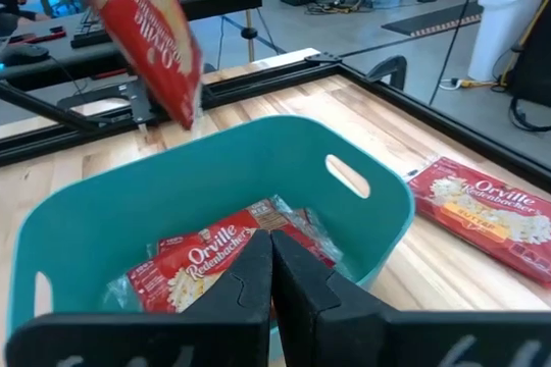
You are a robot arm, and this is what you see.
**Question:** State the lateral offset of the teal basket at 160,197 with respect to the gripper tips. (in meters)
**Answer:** 0.090 meters to the left

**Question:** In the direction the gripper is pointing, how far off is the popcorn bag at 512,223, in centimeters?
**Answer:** ~20.0 centimeters

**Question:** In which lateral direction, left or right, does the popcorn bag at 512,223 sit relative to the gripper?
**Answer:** right

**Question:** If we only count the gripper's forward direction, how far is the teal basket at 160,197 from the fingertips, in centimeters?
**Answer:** ~20.2 centimeters

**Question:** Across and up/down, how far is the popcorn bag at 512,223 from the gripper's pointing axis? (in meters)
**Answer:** 0.263 meters to the right, 0.096 meters down

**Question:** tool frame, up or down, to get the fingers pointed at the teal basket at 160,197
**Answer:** down

